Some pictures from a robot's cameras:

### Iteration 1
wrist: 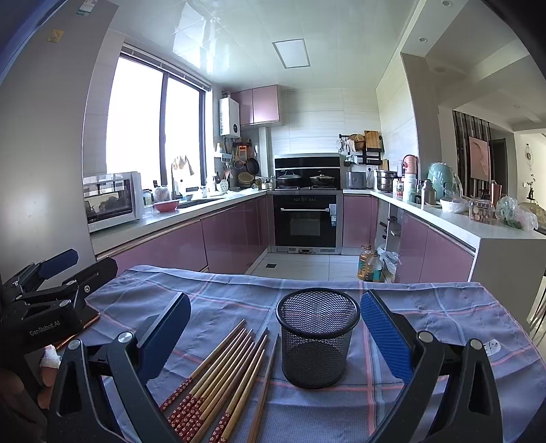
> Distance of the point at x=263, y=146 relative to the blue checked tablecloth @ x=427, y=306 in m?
2.96m.
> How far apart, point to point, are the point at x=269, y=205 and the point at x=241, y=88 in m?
1.76m.
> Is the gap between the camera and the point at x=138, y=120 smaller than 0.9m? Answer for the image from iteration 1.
No.

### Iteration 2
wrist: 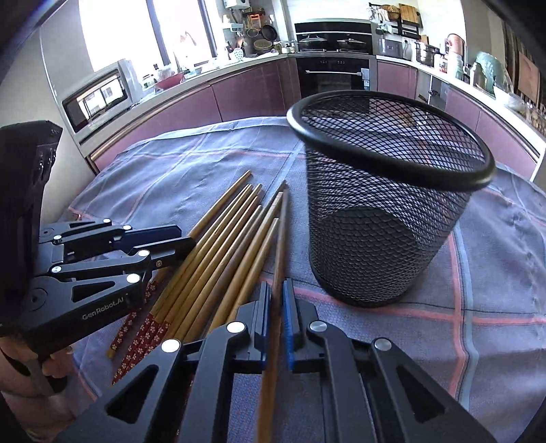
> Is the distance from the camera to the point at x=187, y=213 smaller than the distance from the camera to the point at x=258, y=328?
No.

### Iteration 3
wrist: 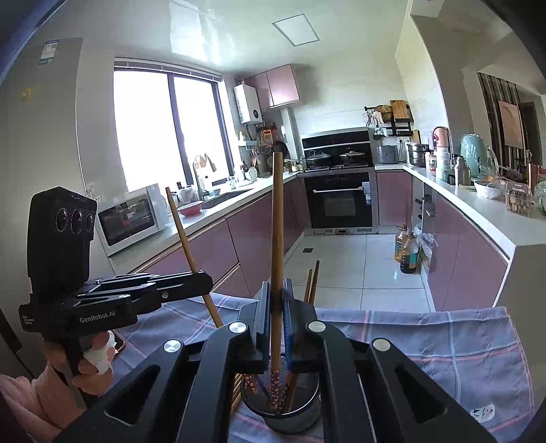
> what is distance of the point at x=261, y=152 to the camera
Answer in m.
2.67m.
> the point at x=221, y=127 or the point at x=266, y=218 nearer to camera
The point at x=266, y=218.
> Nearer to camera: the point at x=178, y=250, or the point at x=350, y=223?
The point at x=178, y=250.

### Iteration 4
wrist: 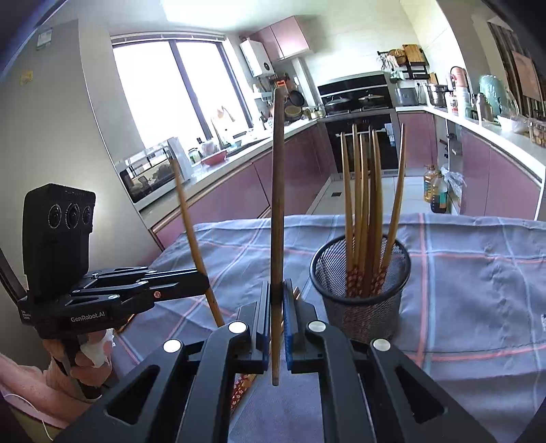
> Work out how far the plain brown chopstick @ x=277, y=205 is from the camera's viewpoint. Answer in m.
0.10m.
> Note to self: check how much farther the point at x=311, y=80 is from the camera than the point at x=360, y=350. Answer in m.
2.16m.
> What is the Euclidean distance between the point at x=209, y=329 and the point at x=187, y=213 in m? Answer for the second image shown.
0.12m.
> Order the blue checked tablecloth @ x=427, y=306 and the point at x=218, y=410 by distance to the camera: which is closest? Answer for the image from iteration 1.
The point at x=218, y=410.
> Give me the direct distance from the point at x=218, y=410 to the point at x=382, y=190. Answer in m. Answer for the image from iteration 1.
2.25m.
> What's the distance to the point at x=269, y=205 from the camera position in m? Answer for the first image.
2.55m.
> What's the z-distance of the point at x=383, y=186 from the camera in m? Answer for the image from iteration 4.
1.98m.
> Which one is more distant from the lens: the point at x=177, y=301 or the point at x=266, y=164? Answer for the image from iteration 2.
The point at x=266, y=164.
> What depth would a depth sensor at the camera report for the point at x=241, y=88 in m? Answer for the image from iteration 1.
2.41m.
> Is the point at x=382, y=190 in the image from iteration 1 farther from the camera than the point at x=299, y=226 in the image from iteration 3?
No.
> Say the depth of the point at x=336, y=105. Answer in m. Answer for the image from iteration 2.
0.09m.
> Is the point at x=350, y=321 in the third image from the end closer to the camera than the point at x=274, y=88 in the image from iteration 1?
Yes.
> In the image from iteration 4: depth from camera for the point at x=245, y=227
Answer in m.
0.49m.
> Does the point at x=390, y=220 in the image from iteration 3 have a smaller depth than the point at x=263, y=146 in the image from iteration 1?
Yes.
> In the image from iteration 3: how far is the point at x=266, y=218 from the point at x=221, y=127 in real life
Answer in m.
1.39m.
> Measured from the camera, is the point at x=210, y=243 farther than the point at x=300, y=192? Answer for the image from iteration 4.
No.
